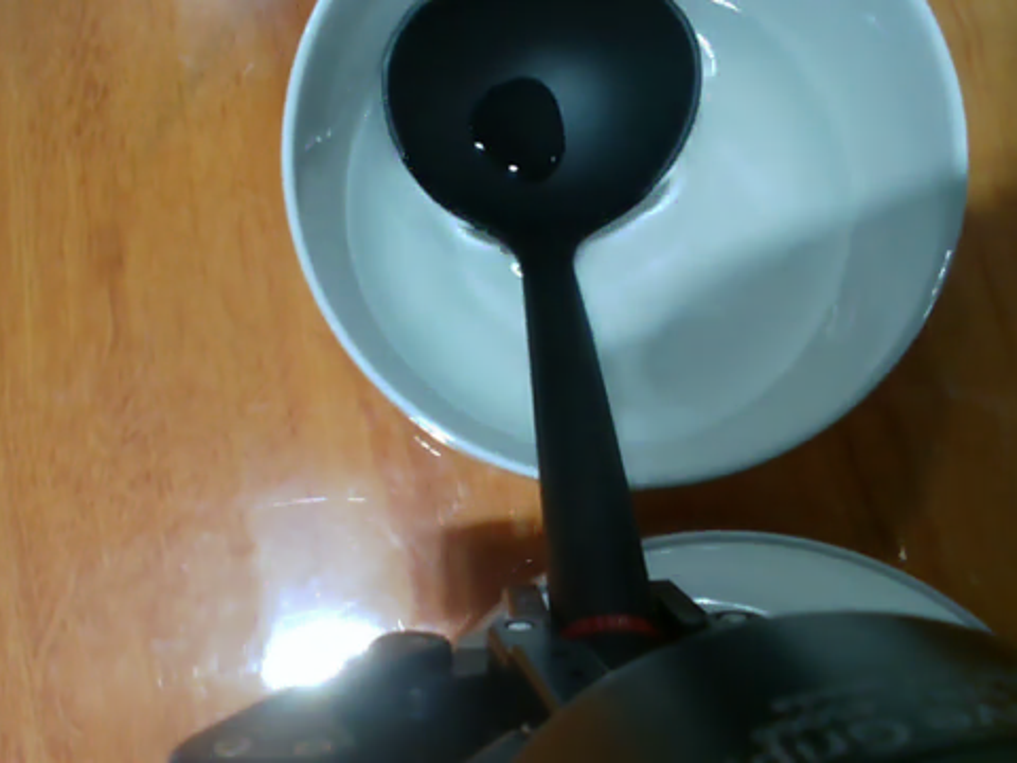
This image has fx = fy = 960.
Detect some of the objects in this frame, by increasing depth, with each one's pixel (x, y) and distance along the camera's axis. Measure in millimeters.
1. white bowl: [755, 573]; 239 mm
2. white bowl: [804, 234]; 310 mm

